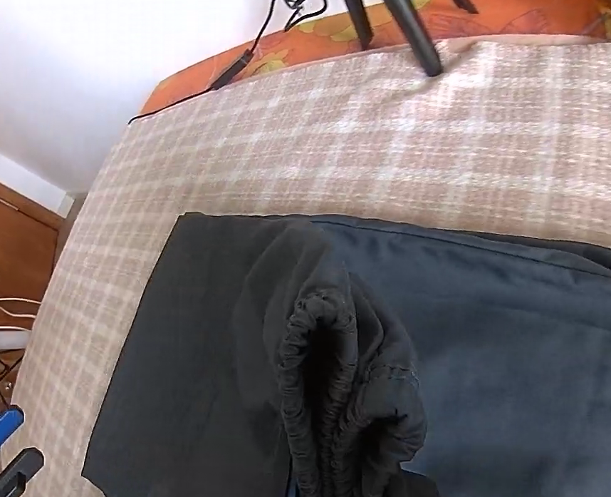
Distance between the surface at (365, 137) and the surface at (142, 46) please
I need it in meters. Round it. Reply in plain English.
The surface at (142, 46) lies at a distance from the surface at (365, 137) of about 0.46 metres.
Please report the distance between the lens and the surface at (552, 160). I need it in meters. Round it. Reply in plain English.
The surface at (552, 160) is at a depth of 0.21 metres.
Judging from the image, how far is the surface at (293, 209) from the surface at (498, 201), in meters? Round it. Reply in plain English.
In the real scene, the surface at (293, 209) and the surface at (498, 201) are separated by 0.13 metres, point to point.
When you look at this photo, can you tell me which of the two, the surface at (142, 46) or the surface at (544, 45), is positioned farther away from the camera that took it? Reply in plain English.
Given the surface at (142, 46) and the surface at (544, 45), the farther one from the lens is the surface at (142, 46).
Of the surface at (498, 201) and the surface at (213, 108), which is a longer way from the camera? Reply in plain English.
Between the surface at (498, 201) and the surface at (213, 108), the greater distance from the camera belongs to the surface at (213, 108).
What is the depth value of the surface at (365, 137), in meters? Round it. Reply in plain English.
Relative to the camera, the surface at (365, 137) sits at a depth of 0.29 metres.
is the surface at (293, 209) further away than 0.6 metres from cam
No.
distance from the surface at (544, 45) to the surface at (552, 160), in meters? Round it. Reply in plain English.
A string stretched from the surface at (544, 45) to the surface at (552, 160) would measure 0.10 metres.
